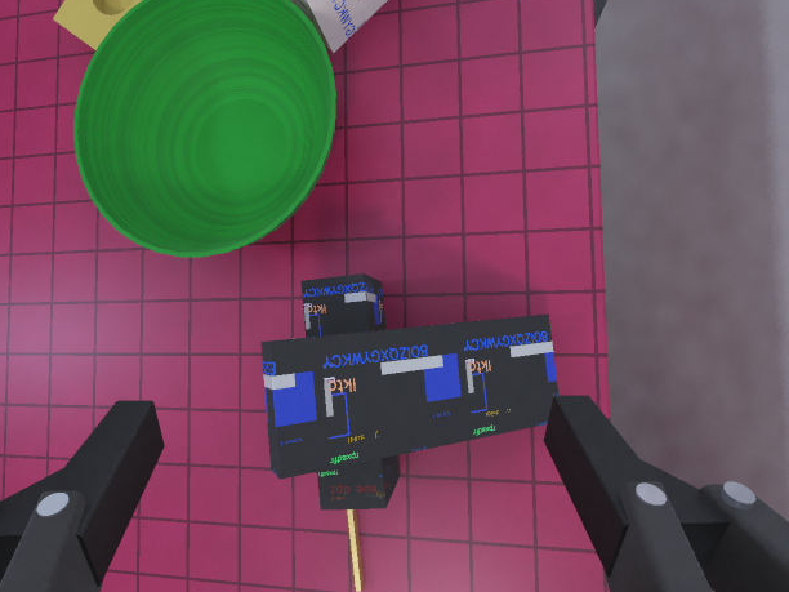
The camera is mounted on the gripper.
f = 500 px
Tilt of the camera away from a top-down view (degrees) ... 9
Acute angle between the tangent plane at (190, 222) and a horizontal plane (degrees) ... 48
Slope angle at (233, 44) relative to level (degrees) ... 49
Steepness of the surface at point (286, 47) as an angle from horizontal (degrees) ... 57
